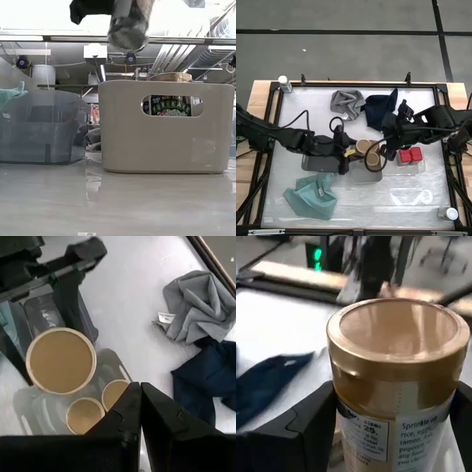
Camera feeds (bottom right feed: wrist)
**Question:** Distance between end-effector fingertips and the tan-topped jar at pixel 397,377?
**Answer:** 4.4 cm.

